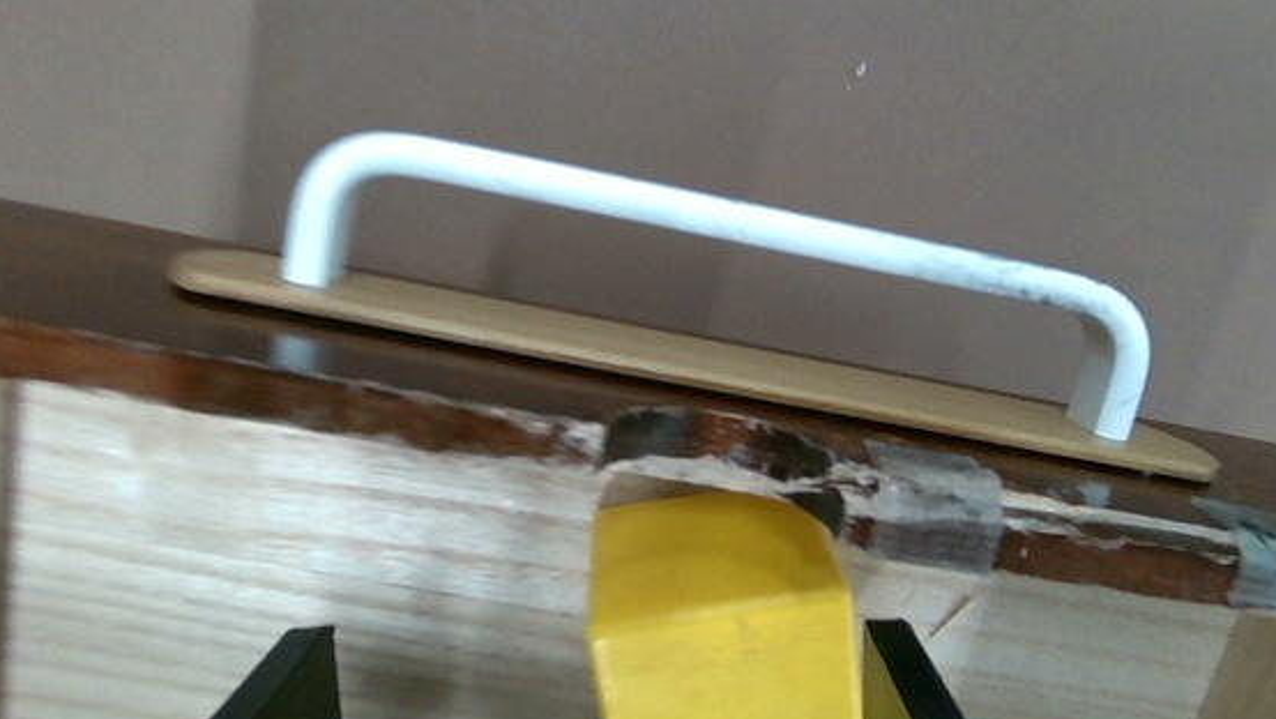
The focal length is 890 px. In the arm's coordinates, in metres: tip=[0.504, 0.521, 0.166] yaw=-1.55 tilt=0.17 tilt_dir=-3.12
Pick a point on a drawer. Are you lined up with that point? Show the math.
Drawer: pixel (268, 521)
Where the gripper would land: (603, 639)
Error right in the image: about -0.079 m
Error up in the image: about 0.002 m
Image right, in the arm's axes = (cos(yaw), sin(yaw)) = (cos(-1.55), sin(-1.55)) = (0.021, -1.000)
Image up, in the arm's axes = (-sin(yaw), cos(yaw)) = (1.000, 0.021)
Move = error right * image right + error up * image up = -0.079 * (0.021, -1.000) + 0.002 * (1.000, 0.021) = (0.000, 0.079) m
New position = tip + move = (0.504, 0.521) + (0.000, 0.079) = (0.504, 0.600) m
Distance to move = sqrt(0.000^2 + 0.079^2) = 0.079 m
Lined up (within 0.02 m)? 0.079 >= 0.02, so no
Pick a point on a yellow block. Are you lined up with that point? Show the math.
Yellow block: pixel (726, 660)
Where the gripper would land: (603, 639)
Error right in the image: about 0.021 m
Error up in the image: about 0.005 m (as if seen from straight overhead; perspective puts the point's pixel below the landing spot)
Image right, in the arm's axes = (cos(yaw), sin(yaw)) = (cos(-1.55), sin(-1.55)) = (0.021, -1.000)
Image up, in the arm's axes = (-sin(yaw), cos(yaw)) = (1.000, 0.021)
Move = error right * image right + error up * image up = 0.021 * (0.021, -1.000) + 0.005 * (1.000, 0.021) = (0.005, -0.021) m
New position = tip + move = (0.504, 0.521) + (0.005, -0.021) = (0.509, 0.500) m
Distance to move = sqrt(0.005^2 + (-0.021)^2) = 0.022 m
Lined up (within 0.02 m)? 0.022 >= 0.02, so no
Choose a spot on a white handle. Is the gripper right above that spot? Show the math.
White handle: pixel (703, 208)
Where the gripper would land: (603, 639)
Error right in the image: about 0.019 m
Error up in the image: about 0.076 m
Image right, in the arm's axes = (cos(yaw), sin(yaw)) = (cos(-1.55), sin(-1.55)) = (0.021, -1.000)
Image up, in the arm's axes = (-sin(yaw), cos(yaw)) = (1.000, 0.021)
Move = error right * image right + error up * image up = 0.019 * (0.021, -1.000) + 0.076 * (1.000, 0.021) = (0.076, -0.017) m
New position = tip + move = (0.504, 0.521) + (0.076, -0.017) = (0.580, 0.504) m
Distance to move = sqrt(0.076^2 + (-0.017)^2) = 0.078 m
Lined up (within 0.02 m)? 0.078 >= 0.02, so no
